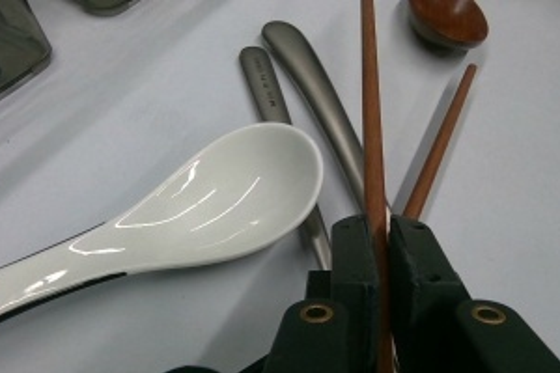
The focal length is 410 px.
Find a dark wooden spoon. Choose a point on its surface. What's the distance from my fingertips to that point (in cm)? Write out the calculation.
Where the fingertips would meet: pixel (376, 250), depth ≈ 11.4 cm
Dark wooden spoon: pixel (447, 21), depth ≈ 19.5 cm
Forward = object depth − fingertip depth = 19.5 − 11.4 = 8.1 cm
Right of the fingertips ≈ 4.1 cm
Down from the fingertips ≈ -10.5 cm
Total distance = √(forward² + right² + down²) = √(8.1² + 4.1² + (-10.5)²) = 13.9 cm
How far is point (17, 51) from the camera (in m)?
0.144
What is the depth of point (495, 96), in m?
0.197
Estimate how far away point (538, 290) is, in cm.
14.9
